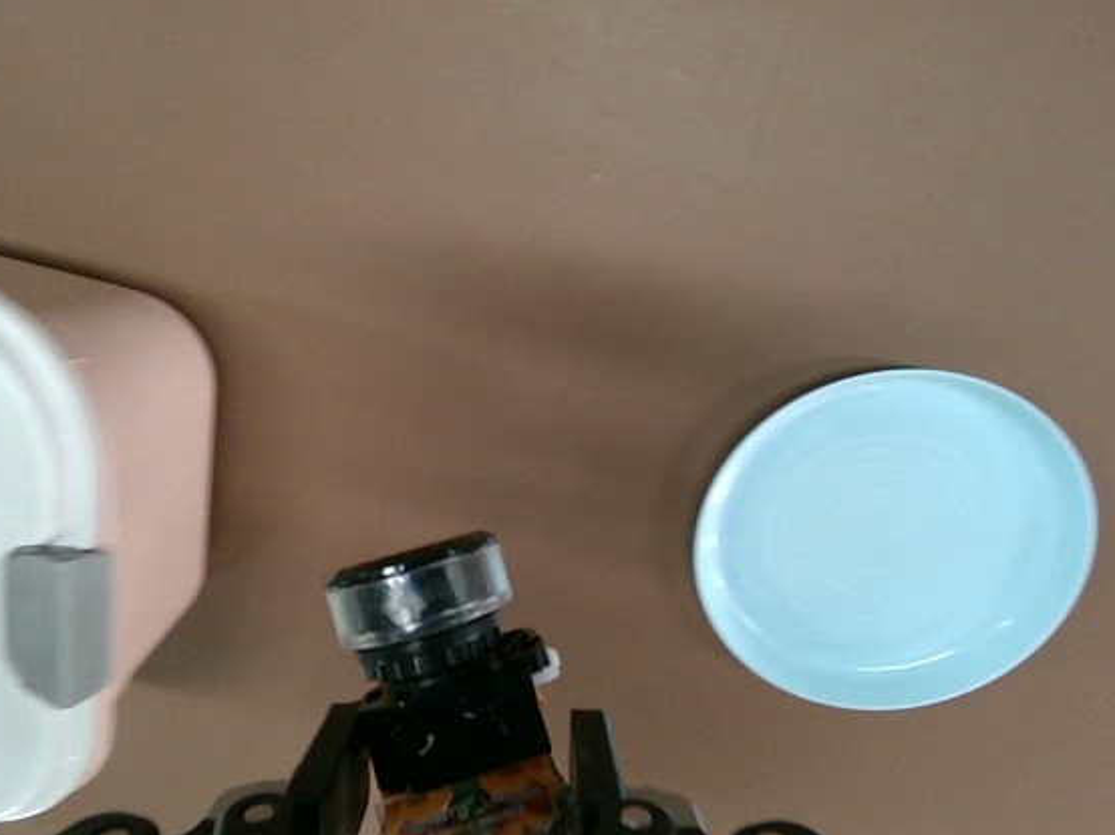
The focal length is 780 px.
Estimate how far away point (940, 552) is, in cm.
39.1
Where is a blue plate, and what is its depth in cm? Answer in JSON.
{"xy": [896, 532], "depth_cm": 39.0}
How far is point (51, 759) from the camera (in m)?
0.31
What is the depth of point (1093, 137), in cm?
32.2
